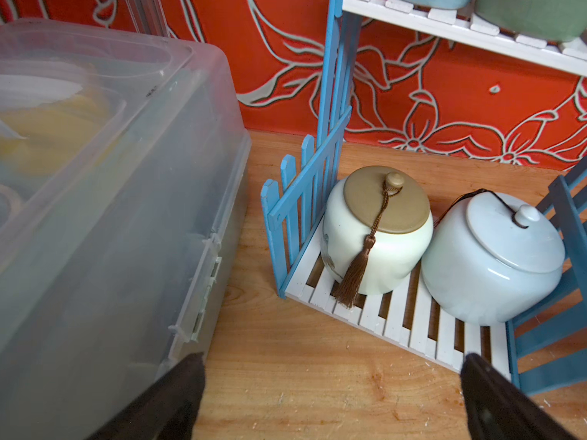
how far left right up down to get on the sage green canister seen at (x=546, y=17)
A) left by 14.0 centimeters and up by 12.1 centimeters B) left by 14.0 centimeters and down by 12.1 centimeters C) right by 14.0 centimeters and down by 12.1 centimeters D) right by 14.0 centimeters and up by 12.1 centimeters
D
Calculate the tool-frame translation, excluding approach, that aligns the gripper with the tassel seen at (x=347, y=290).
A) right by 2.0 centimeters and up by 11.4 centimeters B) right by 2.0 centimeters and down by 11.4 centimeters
B
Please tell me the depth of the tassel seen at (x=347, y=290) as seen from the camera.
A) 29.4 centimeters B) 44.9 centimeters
A
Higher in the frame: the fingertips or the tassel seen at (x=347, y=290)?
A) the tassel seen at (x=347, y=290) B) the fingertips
A
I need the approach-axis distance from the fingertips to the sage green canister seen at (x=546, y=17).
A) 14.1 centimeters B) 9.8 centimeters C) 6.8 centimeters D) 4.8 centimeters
A
